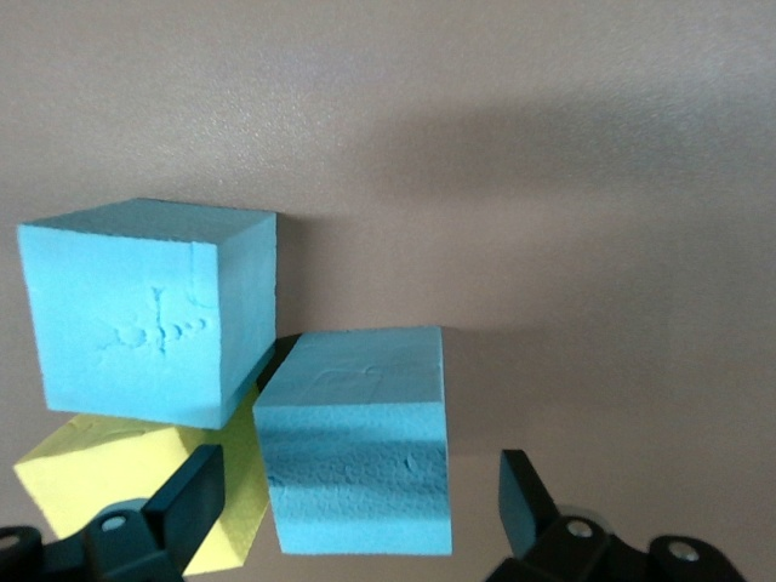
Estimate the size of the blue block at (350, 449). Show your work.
True span ≈ 8.1 cm
Edges: (345, 332), (356, 554)
Span in pixels = √((356 − 345)² + (554 − 332)²) = 222 px
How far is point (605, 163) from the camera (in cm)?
17.4
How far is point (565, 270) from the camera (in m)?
0.187
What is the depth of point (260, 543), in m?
0.239
